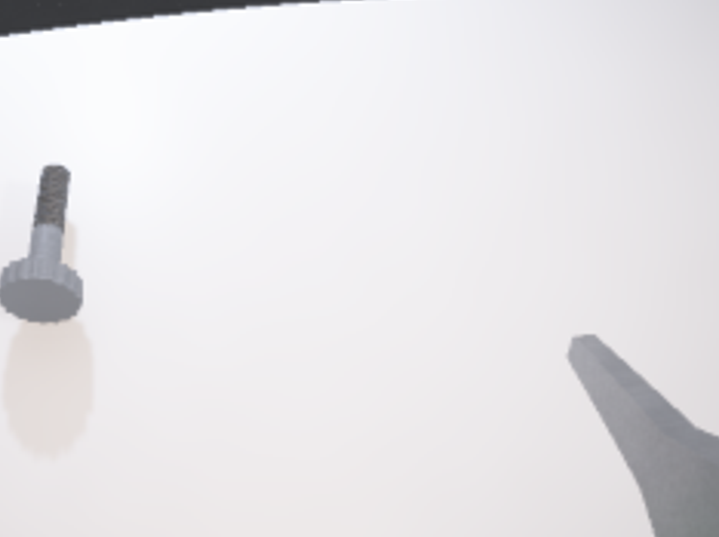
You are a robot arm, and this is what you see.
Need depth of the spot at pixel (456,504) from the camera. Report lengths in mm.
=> The depth is 265 millimetres.
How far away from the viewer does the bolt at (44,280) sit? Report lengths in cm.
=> Roughly 25.7 centimetres.
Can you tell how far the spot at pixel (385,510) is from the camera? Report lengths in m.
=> The depth is 0.260 metres.
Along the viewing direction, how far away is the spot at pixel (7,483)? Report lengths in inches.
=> Its depth is about 9.4 inches.
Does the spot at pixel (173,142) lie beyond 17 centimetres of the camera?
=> Yep.
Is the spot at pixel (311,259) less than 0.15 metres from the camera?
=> Nope.
